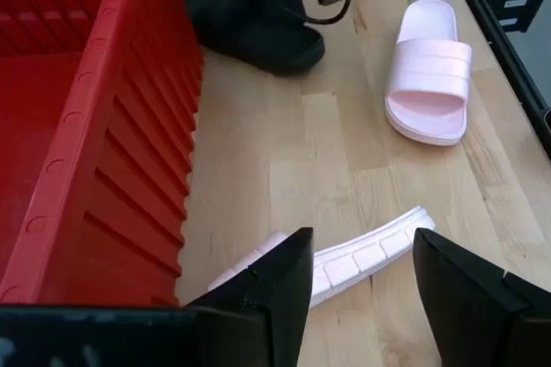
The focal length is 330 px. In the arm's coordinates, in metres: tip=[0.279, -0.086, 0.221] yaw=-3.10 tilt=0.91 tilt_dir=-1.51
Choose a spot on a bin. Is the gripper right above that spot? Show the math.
Bin: at (99, 59)
Going straight down, the gripper lands at: (343, 339)
Gap right in the image ≈ -0.155 m
Gap up in the image ≈ 0.138 m
Image right, in the arm's axes = (cos(yaw), sin(yaw)) = (cos(-3.10), sin(-3.10)) = (-0.999, -0.042)
Image up, in the arm's axes = (-sin(yaw), cos(yaw)) = (0.042, -0.999)
Move = gap right × image right + gap up × image up = -0.155 × (-0.999, -0.042) + 0.138 × (0.042, -0.999) = (0.161, -0.131) m
Goal = tip + move = (0.279, -0.086) + (0.161, -0.131) = (0.440, -0.217) m
Length of the move = √(0.161² + (-0.131)²) = 0.208 m
Lined up (within 0.02 m)? 0.208 ≥ 0.02, so no
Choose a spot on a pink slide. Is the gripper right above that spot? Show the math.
Pink slide: at (428, 91)
Going straight down, the gripper lands at: (343, 339)
Gap right in the image ≈ 0.106 m
Gap up in the image ≈ 0.257 m
Image right, in the arm's axes = (cos(yaw), sin(yaw)) = (cos(-3.10), sin(-3.10)) = (-0.999, -0.042)
Image up, in the arm's axes = (-sin(yaw), cos(yaw)) = (0.042, -0.999)
Move = gap right × image right + gap up × image up = 0.106 × (-0.999, -0.042) + 0.257 × (0.042, -0.999) = (-0.095, -0.261) m
Goal = tip + move = (0.279, -0.086) + (-0.095, -0.261) = (0.184, -0.347) m
Length of the move = √((-0.095)² + (-0.261)²) = 0.278 m
Lined up (within 0.02 m)? 0.278 ≥ 0.02, so no
